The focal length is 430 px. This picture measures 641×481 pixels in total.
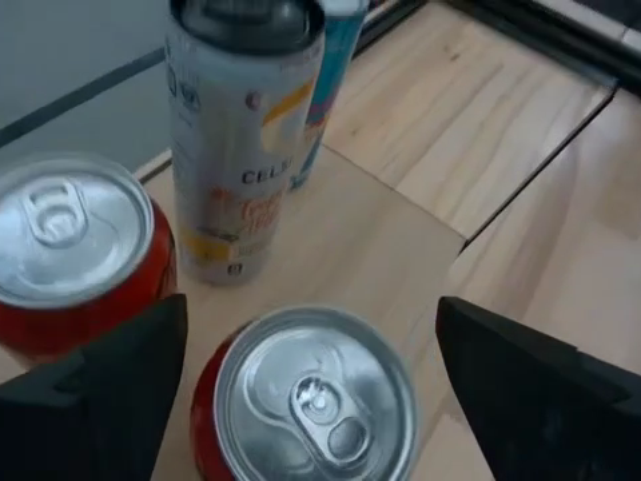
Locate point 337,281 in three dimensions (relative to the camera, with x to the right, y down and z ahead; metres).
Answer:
(0.010, 0.026, 0.278)

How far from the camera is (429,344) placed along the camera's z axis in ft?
1.052

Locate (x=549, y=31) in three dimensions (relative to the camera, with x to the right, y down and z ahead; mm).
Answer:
(312, -287, 617)

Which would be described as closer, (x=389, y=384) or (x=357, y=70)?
(x=389, y=384)

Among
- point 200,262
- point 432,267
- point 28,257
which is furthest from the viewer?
point 432,267

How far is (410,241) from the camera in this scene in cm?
31.1

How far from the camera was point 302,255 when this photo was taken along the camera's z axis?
28.1 cm

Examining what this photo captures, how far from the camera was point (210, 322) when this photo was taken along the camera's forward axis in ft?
0.792

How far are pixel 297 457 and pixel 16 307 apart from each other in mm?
82

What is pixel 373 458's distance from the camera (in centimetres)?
10.8

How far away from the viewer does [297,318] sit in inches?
4.88

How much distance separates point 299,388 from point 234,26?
4.53 inches

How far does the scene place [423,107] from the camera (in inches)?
18.82

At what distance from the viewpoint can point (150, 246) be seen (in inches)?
4.95

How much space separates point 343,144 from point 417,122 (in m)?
0.096

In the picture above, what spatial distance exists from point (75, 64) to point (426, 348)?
1.765 m

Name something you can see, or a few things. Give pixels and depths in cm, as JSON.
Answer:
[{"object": "shelf", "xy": [369, 261], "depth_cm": 29.3}, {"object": "white can", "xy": [242, 134], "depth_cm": 15.7}]

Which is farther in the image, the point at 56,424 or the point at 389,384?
the point at 389,384
